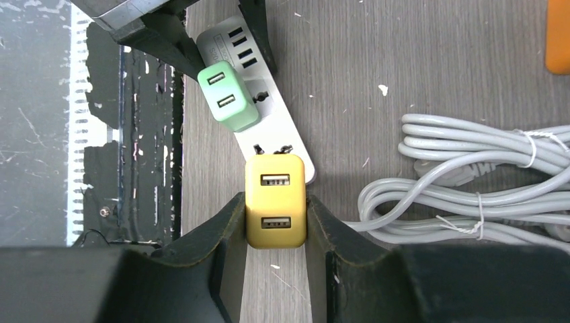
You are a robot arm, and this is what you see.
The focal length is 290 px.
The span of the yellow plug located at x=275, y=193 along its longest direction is 4 cm.
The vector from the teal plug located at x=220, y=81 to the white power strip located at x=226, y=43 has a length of 7 cm.
